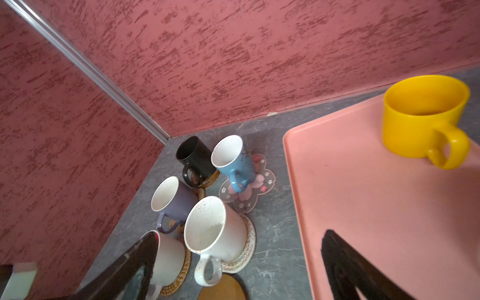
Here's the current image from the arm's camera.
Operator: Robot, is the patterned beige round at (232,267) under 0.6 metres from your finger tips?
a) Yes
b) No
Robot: a
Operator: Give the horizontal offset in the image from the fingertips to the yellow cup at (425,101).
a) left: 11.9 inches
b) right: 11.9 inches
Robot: b
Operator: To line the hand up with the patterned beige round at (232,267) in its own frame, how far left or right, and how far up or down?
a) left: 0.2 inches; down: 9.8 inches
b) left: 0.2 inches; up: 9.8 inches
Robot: a
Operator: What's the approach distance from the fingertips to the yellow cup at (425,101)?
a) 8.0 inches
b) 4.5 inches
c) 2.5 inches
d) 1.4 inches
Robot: a
